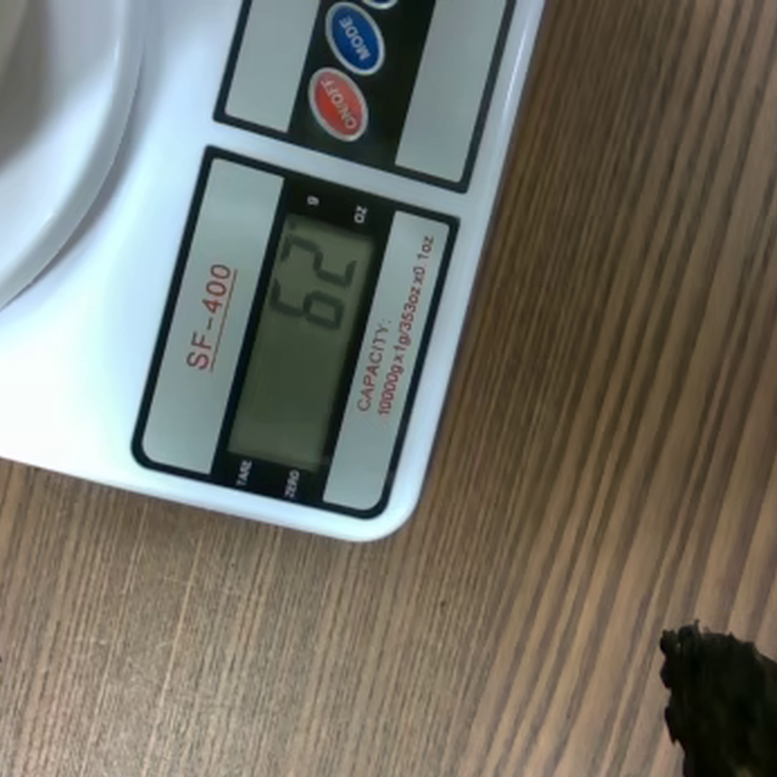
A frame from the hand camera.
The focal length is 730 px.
Q1. how much further does the gripper need to advance to be level with the scale at column 153, row 306
Use inches.
A1. 2.9

Q2. fingertips to the blue button at column 353, row 32, full move in tool frame pls
Use inches. Use signs: + is right and down and forward.
A2. 0.1, -3.0, 3.9

Q3. How far ahead of the fingertips is the display at column 317, row 284, measured along the gripper's pointing direction, in inches?
A3. 3.1

Q4. Could you tell me how far to the left or right the scale at column 153, row 306 is from the fingers, in inches? Positive means right.
A4. -1.6

Q5. How far should I advance the hand so its fingertips are level with the red button at column 337, row 102, in inches?
A5. 3.7

Q6. You're looking through the wrist camera. How would you move to aim straight at the display at column 317, row 284, in inches? Use signs: + is right and down.
A6. -0.2, -1.1

Q7. Which way, up or down in its own camera frame, should the end effector shift to point directly at the red button at column 337, row 102?
A7. up

